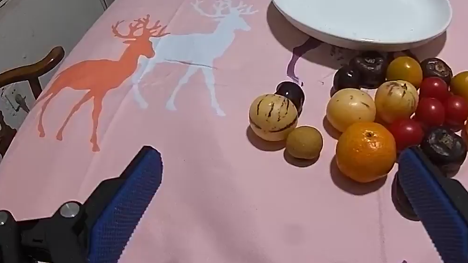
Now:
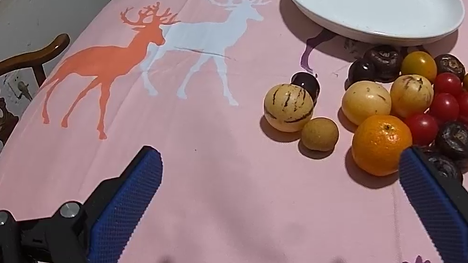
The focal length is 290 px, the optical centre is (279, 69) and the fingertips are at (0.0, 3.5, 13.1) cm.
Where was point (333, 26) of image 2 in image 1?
[318, 34]
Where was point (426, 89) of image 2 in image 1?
[410, 94]
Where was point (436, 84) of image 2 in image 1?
[422, 89]
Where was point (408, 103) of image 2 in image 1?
[392, 109]
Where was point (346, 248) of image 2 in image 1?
[333, 253]
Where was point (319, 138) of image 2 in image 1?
[303, 147]
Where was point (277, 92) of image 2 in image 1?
[261, 102]
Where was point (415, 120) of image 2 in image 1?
[400, 126]
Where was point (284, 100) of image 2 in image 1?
[268, 110]
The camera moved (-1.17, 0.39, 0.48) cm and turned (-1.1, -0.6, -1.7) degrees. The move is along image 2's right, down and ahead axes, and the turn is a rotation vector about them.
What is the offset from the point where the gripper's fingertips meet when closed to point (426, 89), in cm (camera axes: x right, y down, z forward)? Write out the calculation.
Same point in image 1: (410, 94)
Lens distortion: too large to triangulate
Depth ~ 22.6 cm
Right of the camera ~ 12.6 cm
Down from the camera ~ 1.8 cm
Offset = (right, down, depth) - fingertips = (12.6, 1.8, 22.6) - (0.0, 3.5, 13.1) = (12.6, -1.7, 9.5) cm
Would closing now pinch that exact spot? no
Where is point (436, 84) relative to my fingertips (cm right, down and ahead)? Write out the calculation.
Same point in image 1: (422, 89)
Lens distortion: too large to triangulate
Depth ~ 25.2 cm
Right of the camera ~ 15.3 cm
Down from the camera ~ 1.5 cm
Offset = (right, down, depth) - fingertips = (15.3, 1.5, 25.2) - (0.0, 3.5, 13.1) = (15.3, -2.0, 12.1) cm
Would closing now pinch that exact spot? no
